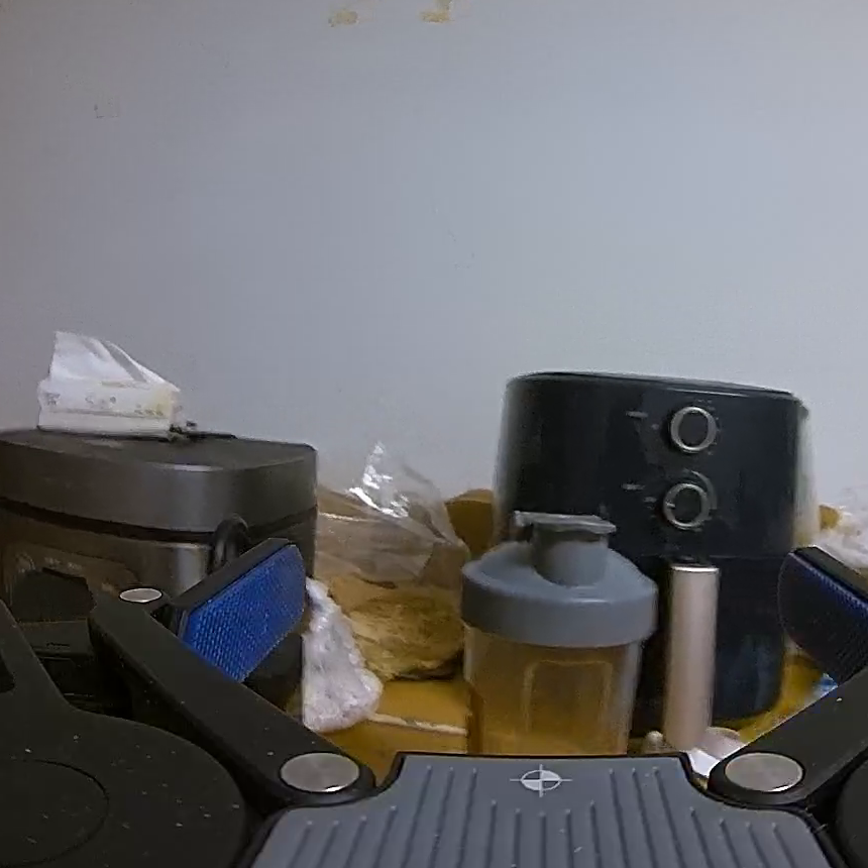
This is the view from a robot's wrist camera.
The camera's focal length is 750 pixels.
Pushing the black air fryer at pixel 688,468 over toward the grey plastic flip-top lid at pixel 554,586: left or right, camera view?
Left
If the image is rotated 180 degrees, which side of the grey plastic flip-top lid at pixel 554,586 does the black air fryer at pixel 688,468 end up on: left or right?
Left
